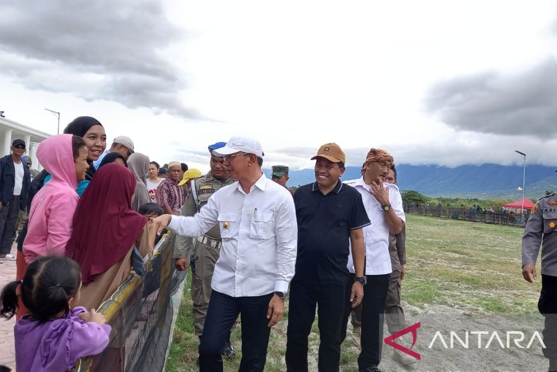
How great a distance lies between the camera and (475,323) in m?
5.34

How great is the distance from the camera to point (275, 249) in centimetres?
273

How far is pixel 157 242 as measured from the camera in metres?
4.50

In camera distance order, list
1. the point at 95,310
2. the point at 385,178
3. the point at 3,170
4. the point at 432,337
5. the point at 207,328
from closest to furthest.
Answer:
the point at 95,310, the point at 207,328, the point at 385,178, the point at 432,337, the point at 3,170

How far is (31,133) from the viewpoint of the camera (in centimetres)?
2431

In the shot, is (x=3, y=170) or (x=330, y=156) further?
(x=3, y=170)

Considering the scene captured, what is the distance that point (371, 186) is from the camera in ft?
12.3

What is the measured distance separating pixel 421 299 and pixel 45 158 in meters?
6.02

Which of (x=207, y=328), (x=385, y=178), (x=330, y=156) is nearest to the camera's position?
(x=207, y=328)

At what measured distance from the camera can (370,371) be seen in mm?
3518

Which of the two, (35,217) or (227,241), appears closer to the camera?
(35,217)

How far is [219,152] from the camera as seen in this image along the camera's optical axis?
2.59m

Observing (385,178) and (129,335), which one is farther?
(385,178)

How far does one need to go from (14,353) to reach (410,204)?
135 feet

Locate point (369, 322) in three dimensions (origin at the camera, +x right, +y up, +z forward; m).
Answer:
(0.83, -1.25, 3.50)

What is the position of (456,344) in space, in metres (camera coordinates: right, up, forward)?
(2.16, -1.92, 4.61)

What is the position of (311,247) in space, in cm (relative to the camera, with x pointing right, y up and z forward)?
(27, -51, 312)

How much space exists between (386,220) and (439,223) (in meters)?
25.8

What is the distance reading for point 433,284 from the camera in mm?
7715

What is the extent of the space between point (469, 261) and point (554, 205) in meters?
8.06

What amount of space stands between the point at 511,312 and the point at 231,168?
5.60m

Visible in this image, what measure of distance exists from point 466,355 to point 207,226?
3.37m

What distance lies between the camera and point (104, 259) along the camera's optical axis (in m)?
2.12
